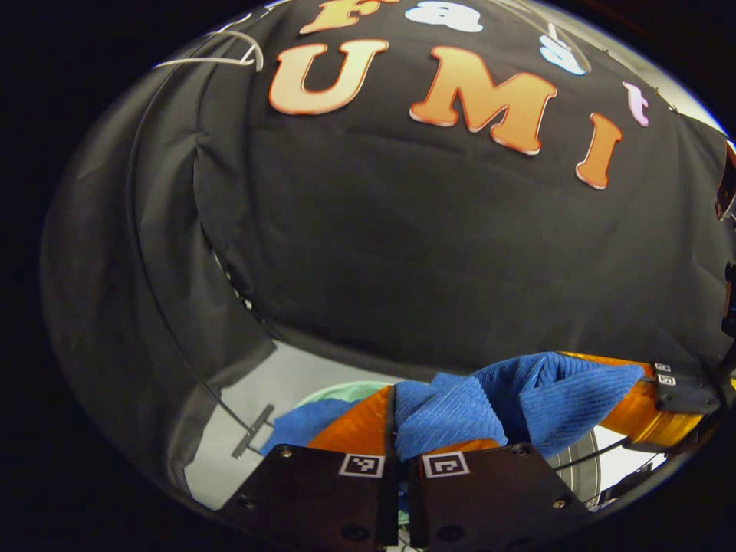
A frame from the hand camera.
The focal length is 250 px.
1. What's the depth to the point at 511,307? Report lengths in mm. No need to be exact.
Around 641 millimeters
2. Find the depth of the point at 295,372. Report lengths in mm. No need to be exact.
Around 782 millimeters
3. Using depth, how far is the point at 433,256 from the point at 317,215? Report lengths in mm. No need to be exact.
Around 335 millimeters
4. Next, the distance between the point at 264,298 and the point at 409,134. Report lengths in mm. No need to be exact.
Around 735 millimeters
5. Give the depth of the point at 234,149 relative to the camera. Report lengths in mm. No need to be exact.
Around 583 millimeters
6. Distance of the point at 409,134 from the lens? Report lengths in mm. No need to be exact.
Around 491 millimeters
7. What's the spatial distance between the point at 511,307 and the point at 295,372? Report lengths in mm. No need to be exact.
Around 763 millimeters
